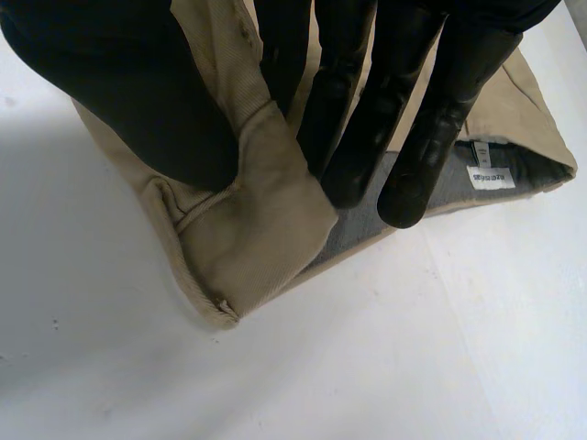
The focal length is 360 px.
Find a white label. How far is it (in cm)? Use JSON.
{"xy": [480, 147], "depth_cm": 25.9}
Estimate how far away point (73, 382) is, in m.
0.115
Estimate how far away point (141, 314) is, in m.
0.129
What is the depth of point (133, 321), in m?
0.127
